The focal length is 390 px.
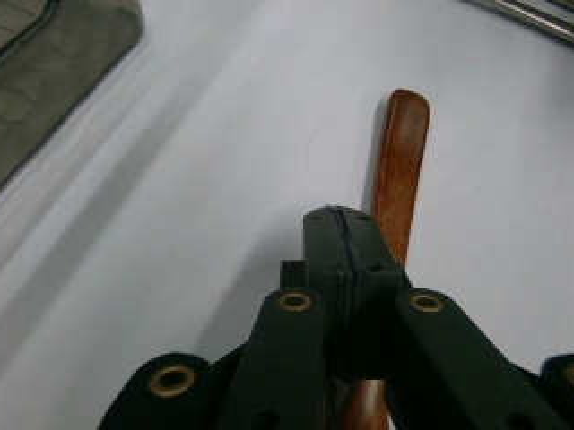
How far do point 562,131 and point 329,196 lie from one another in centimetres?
10.4

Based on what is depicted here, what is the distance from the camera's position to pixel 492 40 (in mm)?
170

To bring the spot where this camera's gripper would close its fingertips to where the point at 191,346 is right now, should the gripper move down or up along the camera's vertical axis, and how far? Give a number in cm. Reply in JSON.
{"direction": "down", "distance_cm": 2.7}

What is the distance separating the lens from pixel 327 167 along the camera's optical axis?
0.431ft

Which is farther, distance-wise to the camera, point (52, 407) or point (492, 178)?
point (492, 178)

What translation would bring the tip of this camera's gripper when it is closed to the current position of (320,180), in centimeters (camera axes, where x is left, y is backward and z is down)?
(0.3, -1.6, -1.9)

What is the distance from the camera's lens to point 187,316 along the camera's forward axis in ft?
0.348

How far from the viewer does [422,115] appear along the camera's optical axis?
14.1 centimetres

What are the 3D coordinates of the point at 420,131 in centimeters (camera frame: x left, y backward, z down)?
(-4.8, -13.8, -3.0)

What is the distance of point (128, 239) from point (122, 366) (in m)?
0.034

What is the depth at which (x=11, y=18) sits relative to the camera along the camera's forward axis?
14.1 cm

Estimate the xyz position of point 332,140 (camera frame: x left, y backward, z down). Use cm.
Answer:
(-1.6, -13.6, -2.6)

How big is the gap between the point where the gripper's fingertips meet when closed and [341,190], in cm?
2.2

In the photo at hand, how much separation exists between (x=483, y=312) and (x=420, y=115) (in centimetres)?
7.2

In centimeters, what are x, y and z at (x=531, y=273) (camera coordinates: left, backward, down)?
(-8.0, -12.3, 1.9)

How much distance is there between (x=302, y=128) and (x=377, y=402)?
90 millimetres

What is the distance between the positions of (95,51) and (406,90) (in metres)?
0.107

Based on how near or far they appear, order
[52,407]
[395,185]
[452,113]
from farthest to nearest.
[452,113] → [395,185] → [52,407]

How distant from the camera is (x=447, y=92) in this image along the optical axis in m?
0.153

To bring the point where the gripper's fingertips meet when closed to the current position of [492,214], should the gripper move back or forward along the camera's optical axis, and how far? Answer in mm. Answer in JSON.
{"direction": "forward", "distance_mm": 18}

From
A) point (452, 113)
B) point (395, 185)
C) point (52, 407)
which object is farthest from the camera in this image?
point (452, 113)

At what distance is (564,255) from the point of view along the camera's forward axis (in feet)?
0.419

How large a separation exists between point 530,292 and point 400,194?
0.169ft

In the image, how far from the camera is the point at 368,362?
75 millimetres

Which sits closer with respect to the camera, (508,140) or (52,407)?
(52,407)

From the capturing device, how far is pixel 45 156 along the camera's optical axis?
12.1 centimetres

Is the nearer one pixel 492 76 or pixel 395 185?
pixel 395 185
